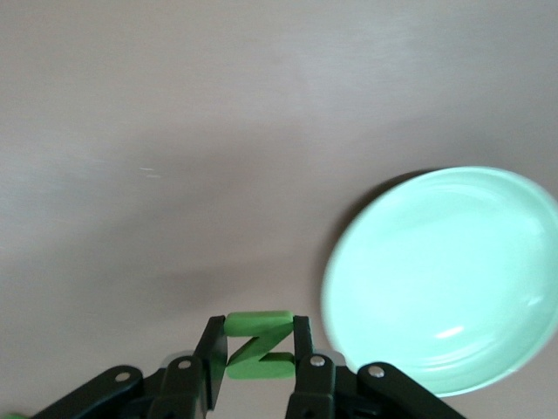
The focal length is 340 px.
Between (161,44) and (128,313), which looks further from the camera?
(128,313)

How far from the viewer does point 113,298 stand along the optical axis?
10.82 inches

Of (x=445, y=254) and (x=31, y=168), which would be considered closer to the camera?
(x=31, y=168)

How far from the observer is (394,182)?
0.867 ft

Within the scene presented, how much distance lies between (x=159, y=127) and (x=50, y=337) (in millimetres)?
201

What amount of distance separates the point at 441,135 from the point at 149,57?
22.0 cm

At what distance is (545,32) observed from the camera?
242mm

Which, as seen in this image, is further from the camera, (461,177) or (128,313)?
(128,313)

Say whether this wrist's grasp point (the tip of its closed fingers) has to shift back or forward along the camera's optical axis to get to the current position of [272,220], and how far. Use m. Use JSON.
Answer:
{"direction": "forward", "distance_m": 0.102}

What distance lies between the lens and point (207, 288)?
278 millimetres

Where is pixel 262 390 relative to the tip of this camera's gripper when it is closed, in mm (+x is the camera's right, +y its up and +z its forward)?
(-6, -105, 143)

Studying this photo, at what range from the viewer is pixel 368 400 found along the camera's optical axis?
10.3 cm

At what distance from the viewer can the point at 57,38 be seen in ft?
0.736

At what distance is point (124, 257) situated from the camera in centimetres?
26.7

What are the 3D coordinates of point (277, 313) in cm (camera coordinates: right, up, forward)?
(-0.1, -4.6, 15.2)

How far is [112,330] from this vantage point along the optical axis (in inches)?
11.10

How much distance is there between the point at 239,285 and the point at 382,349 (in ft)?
0.451

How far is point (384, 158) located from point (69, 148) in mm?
233

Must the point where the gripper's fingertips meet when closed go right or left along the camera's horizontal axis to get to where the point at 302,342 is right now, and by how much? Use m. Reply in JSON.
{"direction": "right", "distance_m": 0.019}

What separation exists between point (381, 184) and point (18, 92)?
0.882 ft

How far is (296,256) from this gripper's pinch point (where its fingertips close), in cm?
11.5

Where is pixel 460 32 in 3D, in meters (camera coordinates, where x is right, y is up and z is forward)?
(0.128, 0.127, 0.238)

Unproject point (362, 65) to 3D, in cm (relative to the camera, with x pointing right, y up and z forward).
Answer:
(5.8, 10.4, 24.0)

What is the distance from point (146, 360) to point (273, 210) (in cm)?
17.3

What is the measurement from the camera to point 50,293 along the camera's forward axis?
0.887ft
